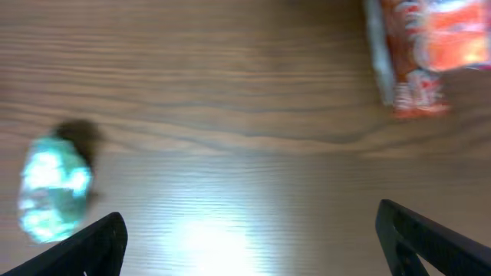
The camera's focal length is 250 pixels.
Prompt: find the forward offset of the teal packet at (53, 191) from the fingertips along the gripper's pointing direction
Response: 13.1 cm.

Prompt: find the forward offset of the orange-red packet at (426, 46) from the fingertips along the gripper's pointing direction
Response: 15.9 cm.

Prompt: how much to move the arm left or right and up or down so it lines up with the orange-red packet at (426, 46)
Response: 15.9 cm to the right, 5.4 cm up.

